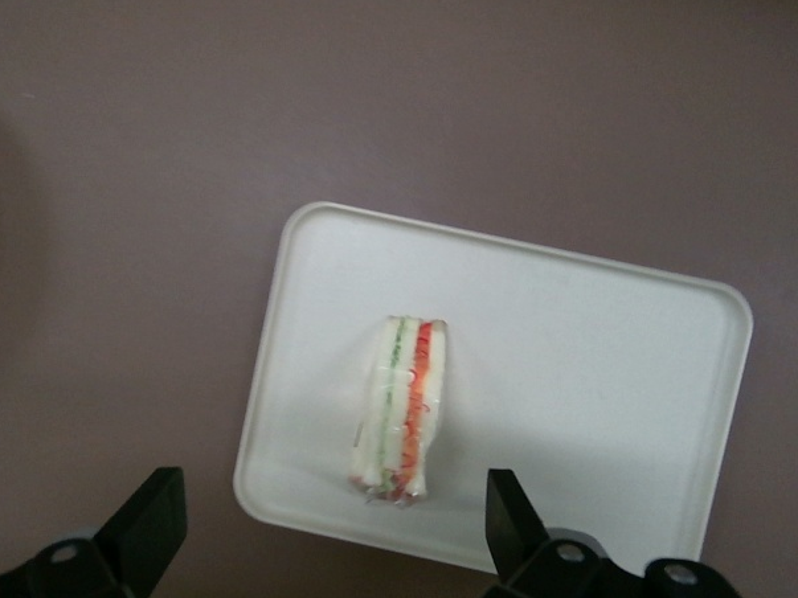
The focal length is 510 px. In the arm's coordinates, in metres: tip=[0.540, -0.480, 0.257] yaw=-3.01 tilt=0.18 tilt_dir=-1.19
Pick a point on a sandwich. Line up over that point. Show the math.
Sandwich: at (402, 409)
Spot straight below the gripper: (373, 383)
Gap right in the image ~ 0.021 m
Gap up in the image ~ -0.015 m
Image right, in the arm's axes = (cos(yaw), sin(yaw)) = (cos(-3.01), sin(-3.01)) = (-0.991, -0.131)
Image up, in the arm's axes = (-sin(yaw), cos(yaw)) = (0.131, -0.991)
Move = gap right * image right + gap up * image up = 0.021 * (-0.991, -0.131) + (-0.015) * (0.131, -0.991) = (-0.023, 0.012) m
Target = tip + move = (0.540, -0.480) + (-0.023, 0.012) = (0.517, -0.468) m
Length of the move = sqrt((-0.023)**2 + 0.012**2) = 0.026 m
Lined up already (within 0.02 m)? 0.026 >= 0.02, so no
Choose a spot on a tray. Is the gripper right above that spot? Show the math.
Tray: at (586, 384)
Spot straight below the gripper: (373, 383)
Gap right in the image ~ 0.169 m
Gap up in the image ~ -0.006 m
Image right, in the arm's axes = (cos(yaw), sin(yaw)) = (cos(-3.01), sin(-3.01)) = (-0.991, -0.131)
Image up, in the arm's axes = (-sin(yaw), cos(yaw)) = (0.131, -0.991)
Move = gap right * image right + gap up * image up = 0.169 * (-0.991, -0.131) + (-0.006) * (0.131, -0.991) = (-0.168, -0.016) m
Target = tip + move = (0.540, -0.480) + (-0.168, -0.016) = (0.372, -0.496) m
Length of the move = sqrt((-0.168)**2 + (-0.016)**2) = 0.169 m
Lined up (within 0.02 m)? 0.169 >= 0.02, so no
